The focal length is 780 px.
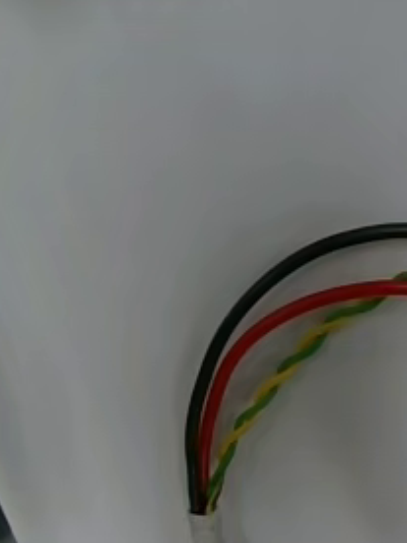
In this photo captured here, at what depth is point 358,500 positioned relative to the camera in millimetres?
112

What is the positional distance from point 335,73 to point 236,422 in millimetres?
50

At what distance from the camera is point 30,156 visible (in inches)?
4.19

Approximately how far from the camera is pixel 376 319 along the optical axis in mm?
102

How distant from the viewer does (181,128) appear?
10.0cm

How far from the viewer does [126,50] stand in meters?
0.099

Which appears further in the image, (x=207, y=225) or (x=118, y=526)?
(x=118, y=526)

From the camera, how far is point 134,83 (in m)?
0.100

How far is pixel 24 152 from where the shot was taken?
10.6cm

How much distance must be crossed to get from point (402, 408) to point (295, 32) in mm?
52

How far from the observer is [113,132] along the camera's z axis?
10.3 cm

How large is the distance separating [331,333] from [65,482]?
5.0 centimetres

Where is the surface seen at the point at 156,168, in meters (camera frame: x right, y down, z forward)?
(-0.006, -0.013, 0.103)

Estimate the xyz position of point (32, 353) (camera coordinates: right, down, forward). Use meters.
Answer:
(-0.025, 0.012, 0.117)

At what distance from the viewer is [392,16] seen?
0.090 meters

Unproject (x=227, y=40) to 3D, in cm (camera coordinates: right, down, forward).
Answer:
(0.3, -2.8, 9.5)

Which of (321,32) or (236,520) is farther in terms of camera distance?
(236,520)

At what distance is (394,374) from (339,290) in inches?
0.62

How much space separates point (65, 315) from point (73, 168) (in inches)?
0.84
